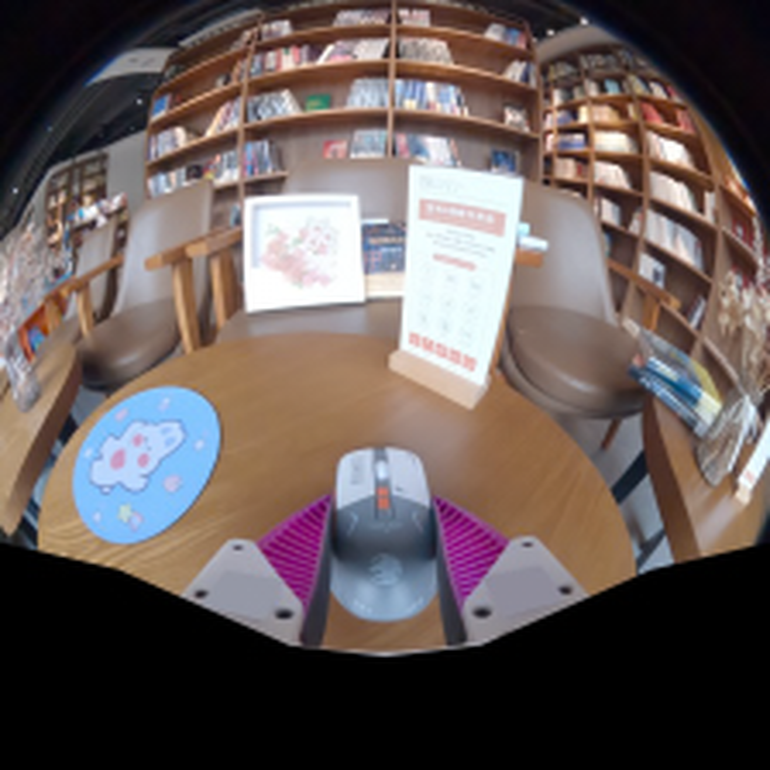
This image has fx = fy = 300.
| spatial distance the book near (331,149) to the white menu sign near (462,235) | 182 cm |
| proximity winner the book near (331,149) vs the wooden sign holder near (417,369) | the wooden sign holder |
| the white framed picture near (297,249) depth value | 65 cm |
